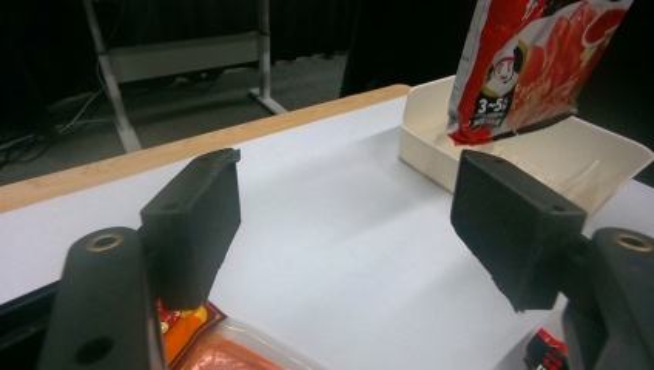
<question>how far is point (363, 164) from point (321, 270) in real life
Answer in centimetres.</question>
<answer>My estimate is 18.0 centimeters.</answer>
<question>Is it point (321, 270) or the tray at (586, 154) that's closer to the camera?</question>
<answer>The nearer one is point (321, 270).</answer>
<question>Ranking point (485, 90) and point (363, 164) by distance from the camera, which comes out farther?</question>
<answer>Point (363, 164), it's more distant.</answer>
<question>I want to know how far point (204, 19) is from the camera. Answer in centimetres.</question>
<answer>I'd say 191.4 centimeters.</answer>
<question>At what distance from the camera does point (117, 284) appear? Answer in centimetres.</question>
<answer>Its depth is about 5.9 centimeters.</answer>
